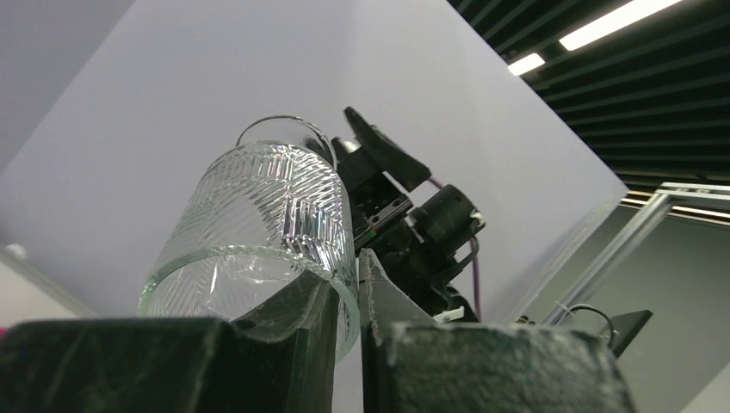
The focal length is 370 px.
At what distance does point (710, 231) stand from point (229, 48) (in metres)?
3.643

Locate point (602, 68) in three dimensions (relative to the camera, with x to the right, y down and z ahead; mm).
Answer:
(1560, -931, 2403)

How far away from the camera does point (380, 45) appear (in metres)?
0.756

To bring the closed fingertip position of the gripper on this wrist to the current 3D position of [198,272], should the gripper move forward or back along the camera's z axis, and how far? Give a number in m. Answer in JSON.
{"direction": "back", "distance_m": 0.022}

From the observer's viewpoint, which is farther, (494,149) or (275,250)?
(494,149)

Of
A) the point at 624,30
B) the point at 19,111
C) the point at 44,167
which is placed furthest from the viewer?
the point at 624,30

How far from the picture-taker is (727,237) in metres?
2.709

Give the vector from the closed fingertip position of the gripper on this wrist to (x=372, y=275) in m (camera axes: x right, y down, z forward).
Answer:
(0.008, 0.002, -0.042)

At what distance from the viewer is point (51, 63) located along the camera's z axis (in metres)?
0.636

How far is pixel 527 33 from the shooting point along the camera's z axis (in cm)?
261.1

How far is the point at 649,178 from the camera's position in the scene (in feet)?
9.988

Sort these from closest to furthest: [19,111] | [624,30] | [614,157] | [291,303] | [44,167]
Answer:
[291,303], [19,111], [44,167], [624,30], [614,157]

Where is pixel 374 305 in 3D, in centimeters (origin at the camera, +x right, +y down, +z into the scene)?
(0.3, 2.2, 8.6)

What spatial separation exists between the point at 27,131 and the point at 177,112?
0.905ft

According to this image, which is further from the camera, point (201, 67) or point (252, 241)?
point (201, 67)

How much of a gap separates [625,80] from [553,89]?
0.679 metres

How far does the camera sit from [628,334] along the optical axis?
615 mm

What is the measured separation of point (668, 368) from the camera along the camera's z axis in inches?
93.03

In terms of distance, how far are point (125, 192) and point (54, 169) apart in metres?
0.138

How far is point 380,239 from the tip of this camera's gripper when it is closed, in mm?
162

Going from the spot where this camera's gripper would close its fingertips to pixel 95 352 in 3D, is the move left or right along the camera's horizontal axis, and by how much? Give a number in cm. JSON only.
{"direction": "left", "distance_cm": 1.8}

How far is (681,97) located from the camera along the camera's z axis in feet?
7.102

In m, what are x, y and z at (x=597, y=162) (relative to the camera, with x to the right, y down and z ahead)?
(0.535, -0.111, 0.841)

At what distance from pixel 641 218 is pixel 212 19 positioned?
0.933m

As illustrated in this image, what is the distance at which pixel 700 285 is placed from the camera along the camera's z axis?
2.595 metres

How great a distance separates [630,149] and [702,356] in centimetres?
153.5

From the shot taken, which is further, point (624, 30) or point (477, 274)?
point (624, 30)
